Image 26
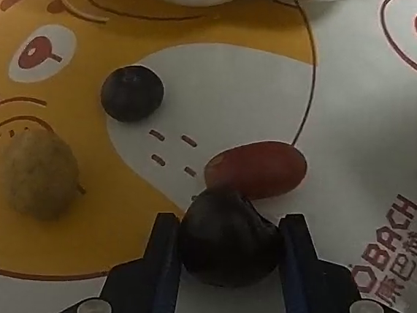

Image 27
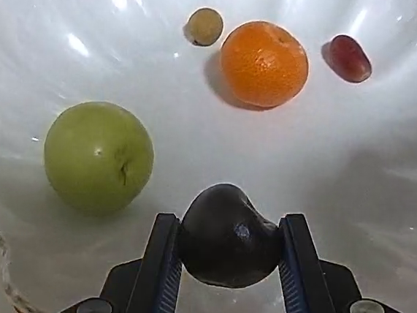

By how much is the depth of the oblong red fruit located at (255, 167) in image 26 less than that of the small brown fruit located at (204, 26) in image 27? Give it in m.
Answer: 0.142 m.
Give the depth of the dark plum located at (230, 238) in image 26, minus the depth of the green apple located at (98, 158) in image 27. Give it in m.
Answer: -0.068 m.
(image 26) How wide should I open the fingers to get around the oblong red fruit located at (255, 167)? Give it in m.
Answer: Approx. 0.017 m.
